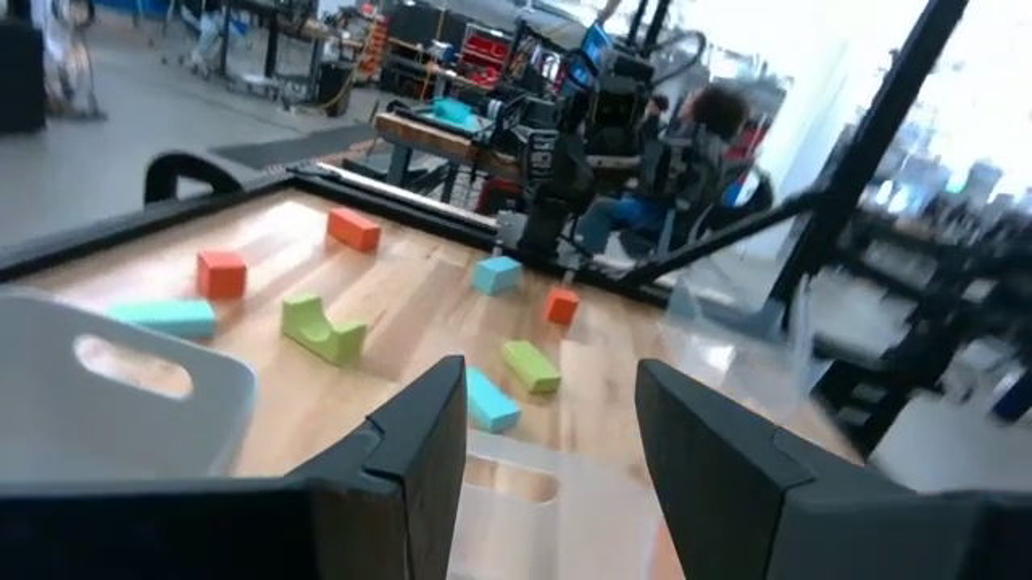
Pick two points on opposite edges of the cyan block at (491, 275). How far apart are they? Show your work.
Real size ≈ 5.9 cm
Opposite edges: (474, 275), (520, 275)
Apparent size = 520 - 474 = 46 px
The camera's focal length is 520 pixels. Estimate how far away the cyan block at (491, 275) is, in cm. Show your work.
Distance from the camera = focal length · real size / apparent size = 520 · 5.9 / 46 = 66.7 cm
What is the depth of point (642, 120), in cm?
57.9
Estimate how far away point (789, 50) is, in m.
3.689
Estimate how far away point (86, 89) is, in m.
3.483
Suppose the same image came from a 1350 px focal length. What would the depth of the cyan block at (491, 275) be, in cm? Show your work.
Distance from the camera = focal length · real size / apparent size = 1350 · 5.9 / 46 = 173.2 cm
